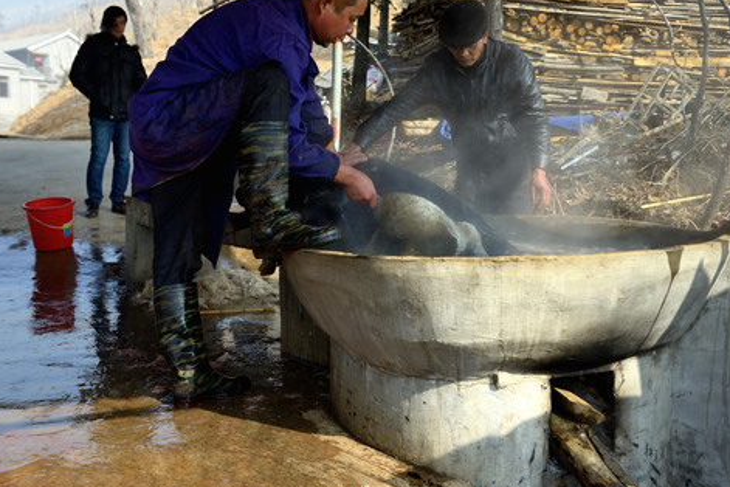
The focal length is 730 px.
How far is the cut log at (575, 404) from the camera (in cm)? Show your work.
Edge pixels: (552, 390), (603, 421)
Physical size ~ 22.6 cm
Apparent size = sqrt((603 - 552)**2 + (421 - 390)**2) = 60 px
Depth = focal length * physical size / apparent size = 730 * 22.6 / 60 = 275.0 cm
